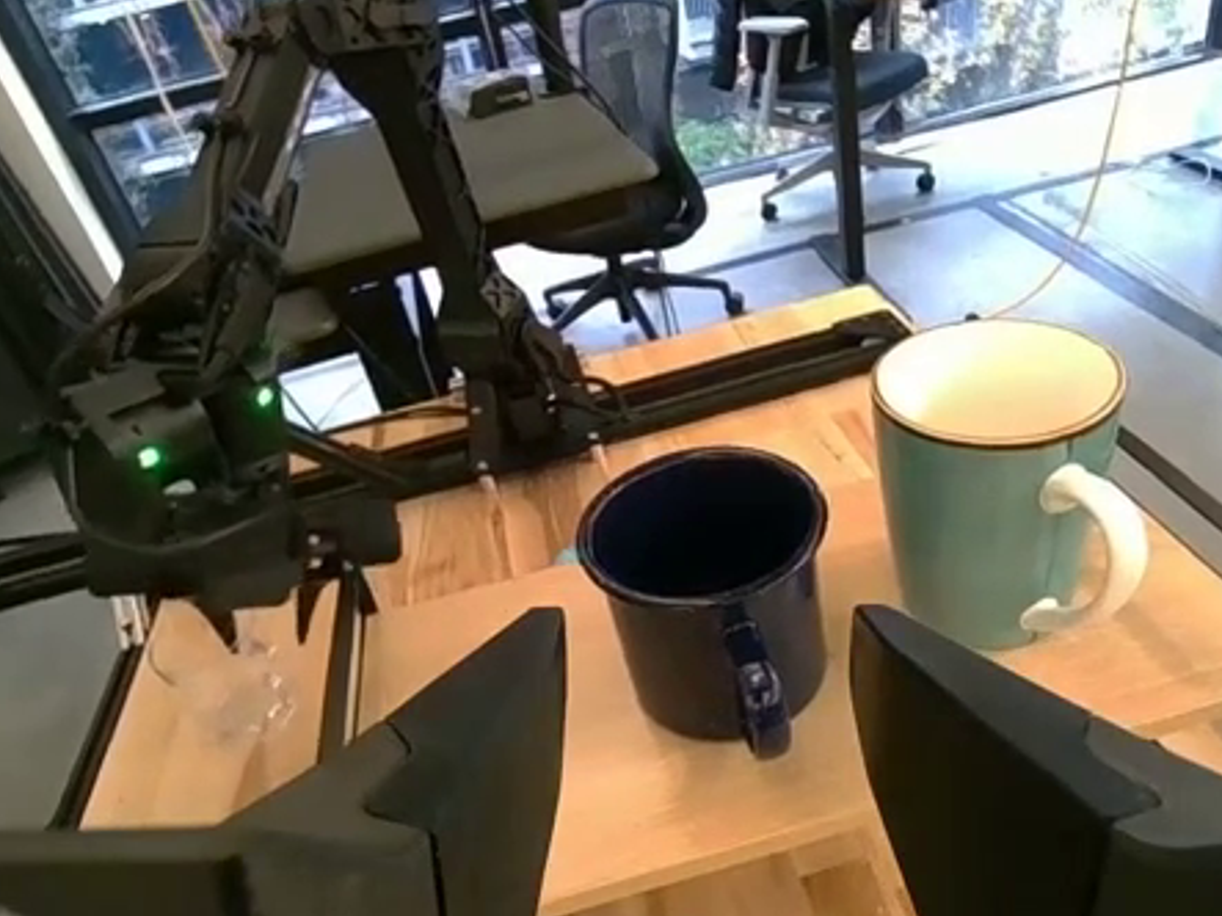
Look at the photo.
Query: A list of the two items meant to run from right to left was accidentally written left to right. Which item heads that mistaken list, the teal mug seen at column 999, row 390 or the black mug seen at column 702, row 533?
Result: The black mug.
Query: Imagine a barrier running down the left edge of the frame. Which would be nearer to it sideways, the black mug seen at column 702, row 533 or the teal mug seen at column 999, row 390?
Result: The black mug.
